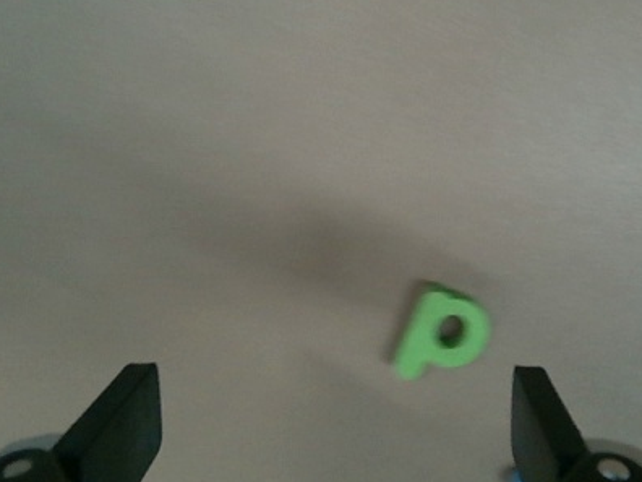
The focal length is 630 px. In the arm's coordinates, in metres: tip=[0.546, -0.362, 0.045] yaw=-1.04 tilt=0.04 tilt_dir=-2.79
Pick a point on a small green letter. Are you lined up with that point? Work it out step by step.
Small green letter: pixel (425, 344)
Spot straight below the gripper: (345, 331)
Error right in the picture ≈ 0.027 m
Error up in the picture ≈ -0.002 m
Picture right, in the arm's axes = (cos(yaw), sin(yaw)) = (cos(-1.04), sin(-1.04)) = (0.506, -0.862)
Picture up, in the arm's axes = (-sin(yaw), cos(yaw)) = (0.862, 0.506)
Move = error right · picture right + error up · picture up = 0.027 · (0.506, -0.862) + (-0.002) · (0.862, 0.506) = (0.012, -0.024) m
Goal = tip + move = (0.546, -0.362) + (0.012, -0.024) = (0.558, -0.386) m
Distance to move = √(0.012² + (-0.024)²) = 0.027 m
Lined up (within 0.02 m)? 0.027 ≥ 0.02, so no
